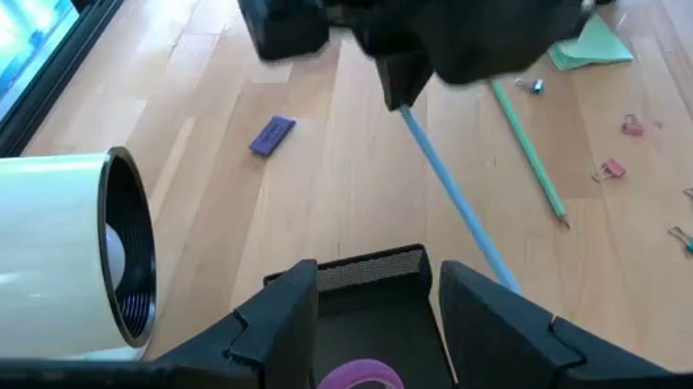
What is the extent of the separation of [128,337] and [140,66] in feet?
1.170

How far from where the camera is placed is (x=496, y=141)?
381 millimetres

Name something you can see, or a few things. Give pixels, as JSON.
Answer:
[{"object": "black mesh organizer", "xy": [368, 276]}, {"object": "blue pencil", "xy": [454, 196]}]

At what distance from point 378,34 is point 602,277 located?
9.33 inches

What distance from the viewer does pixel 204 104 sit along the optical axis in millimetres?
425

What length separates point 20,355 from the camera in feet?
0.617

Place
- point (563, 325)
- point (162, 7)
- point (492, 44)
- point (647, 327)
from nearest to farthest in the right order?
1. point (563, 325)
2. point (492, 44)
3. point (647, 327)
4. point (162, 7)

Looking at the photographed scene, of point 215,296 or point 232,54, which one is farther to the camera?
point 232,54

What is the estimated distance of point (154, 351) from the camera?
0.286 metres

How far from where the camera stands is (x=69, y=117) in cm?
42.3

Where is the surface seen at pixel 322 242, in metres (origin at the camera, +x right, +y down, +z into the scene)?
(-0.018, 0.037, 0.331)

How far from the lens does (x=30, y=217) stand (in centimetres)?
17.9

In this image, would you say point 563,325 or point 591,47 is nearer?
point 563,325

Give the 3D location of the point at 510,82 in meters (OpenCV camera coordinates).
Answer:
(0.161, -0.110, 0.424)

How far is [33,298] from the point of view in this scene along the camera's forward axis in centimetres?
17.6

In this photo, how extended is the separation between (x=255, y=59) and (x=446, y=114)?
213 mm

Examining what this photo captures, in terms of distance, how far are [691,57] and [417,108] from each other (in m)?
0.285

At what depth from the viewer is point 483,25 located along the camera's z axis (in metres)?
0.159
